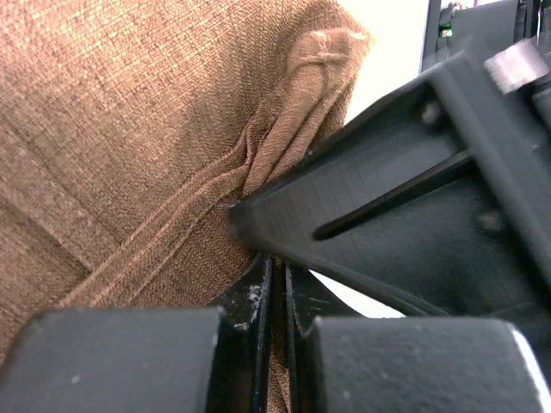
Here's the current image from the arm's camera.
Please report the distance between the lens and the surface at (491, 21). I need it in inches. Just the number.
11.3
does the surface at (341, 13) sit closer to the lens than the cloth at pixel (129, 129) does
no
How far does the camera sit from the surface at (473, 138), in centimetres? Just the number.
7.6
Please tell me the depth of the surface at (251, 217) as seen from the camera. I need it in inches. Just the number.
4.7
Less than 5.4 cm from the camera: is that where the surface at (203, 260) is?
no
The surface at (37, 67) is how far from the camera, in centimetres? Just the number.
8.3
